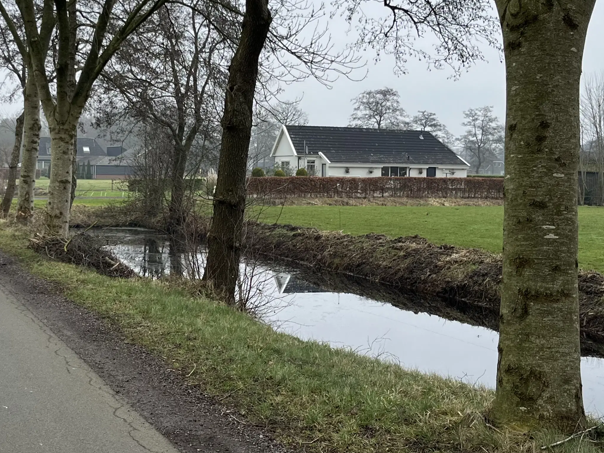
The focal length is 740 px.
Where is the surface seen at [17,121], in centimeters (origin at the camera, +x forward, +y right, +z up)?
(2934, -1181, 434)

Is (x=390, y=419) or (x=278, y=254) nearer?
(x=390, y=419)

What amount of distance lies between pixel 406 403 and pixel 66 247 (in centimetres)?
1045

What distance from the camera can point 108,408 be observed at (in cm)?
573

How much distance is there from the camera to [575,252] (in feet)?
16.4

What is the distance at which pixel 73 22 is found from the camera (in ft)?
56.4

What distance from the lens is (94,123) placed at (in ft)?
90.2

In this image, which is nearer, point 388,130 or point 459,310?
point 459,310

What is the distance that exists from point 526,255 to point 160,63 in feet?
75.0

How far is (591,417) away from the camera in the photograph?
20.5 feet

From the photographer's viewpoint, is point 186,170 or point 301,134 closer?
point 186,170

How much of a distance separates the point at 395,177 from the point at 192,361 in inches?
1675

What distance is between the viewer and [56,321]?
894 centimetres

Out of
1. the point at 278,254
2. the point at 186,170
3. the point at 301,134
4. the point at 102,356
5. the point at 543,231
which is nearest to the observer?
the point at 543,231

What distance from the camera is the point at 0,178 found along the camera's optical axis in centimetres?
5034

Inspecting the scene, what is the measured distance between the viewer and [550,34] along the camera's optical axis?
480 centimetres

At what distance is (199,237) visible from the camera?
77.6ft

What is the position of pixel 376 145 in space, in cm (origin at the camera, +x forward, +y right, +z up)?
(6738, 660, 739)

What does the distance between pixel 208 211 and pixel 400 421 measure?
21.1 m

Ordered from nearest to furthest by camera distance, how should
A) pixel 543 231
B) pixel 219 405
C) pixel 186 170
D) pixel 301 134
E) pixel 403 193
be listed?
pixel 543 231 → pixel 219 405 → pixel 186 170 → pixel 403 193 → pixel 301 134

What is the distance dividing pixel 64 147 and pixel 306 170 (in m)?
38.7

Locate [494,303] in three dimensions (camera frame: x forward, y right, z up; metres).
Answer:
(15.94, 3.92, -1.55)

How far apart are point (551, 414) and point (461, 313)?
10.4m
